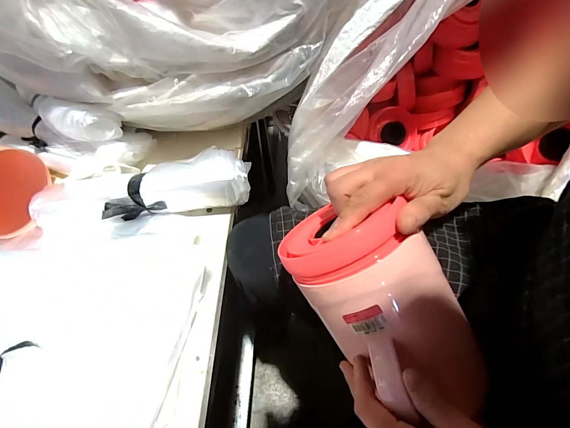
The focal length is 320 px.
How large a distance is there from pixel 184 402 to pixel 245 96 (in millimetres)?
435

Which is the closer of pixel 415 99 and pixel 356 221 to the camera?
pixel 356 221

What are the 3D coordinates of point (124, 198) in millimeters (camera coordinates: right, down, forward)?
(-235, -23, 460)

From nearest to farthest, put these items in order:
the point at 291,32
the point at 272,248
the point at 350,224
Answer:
the point at 350,224 → the point at 272,248 → the point at 291,32

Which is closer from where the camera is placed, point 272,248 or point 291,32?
point 272,248

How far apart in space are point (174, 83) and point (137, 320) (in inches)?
13.40

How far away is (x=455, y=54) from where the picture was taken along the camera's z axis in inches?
28.90

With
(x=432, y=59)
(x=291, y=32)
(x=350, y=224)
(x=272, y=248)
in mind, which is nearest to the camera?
(x=350, y=224)

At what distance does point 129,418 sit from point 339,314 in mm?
269

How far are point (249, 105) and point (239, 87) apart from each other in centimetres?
3.3

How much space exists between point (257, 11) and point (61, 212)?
1.366 feet

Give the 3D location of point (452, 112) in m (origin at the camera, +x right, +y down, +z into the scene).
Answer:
(0.414, -0.251, 0.807)

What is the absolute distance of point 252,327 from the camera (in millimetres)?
827

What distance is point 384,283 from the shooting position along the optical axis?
262 millimetres

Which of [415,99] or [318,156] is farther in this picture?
[415,99]

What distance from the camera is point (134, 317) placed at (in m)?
0.41

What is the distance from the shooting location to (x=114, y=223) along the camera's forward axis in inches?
19.10

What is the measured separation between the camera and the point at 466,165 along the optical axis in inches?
11.92

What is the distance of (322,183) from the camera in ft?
1.75

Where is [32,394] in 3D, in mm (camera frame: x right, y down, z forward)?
(-273, 195, 334)

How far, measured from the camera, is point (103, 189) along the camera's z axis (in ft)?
1.55

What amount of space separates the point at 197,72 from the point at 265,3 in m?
0.14

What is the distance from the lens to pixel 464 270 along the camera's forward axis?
1.329 ft
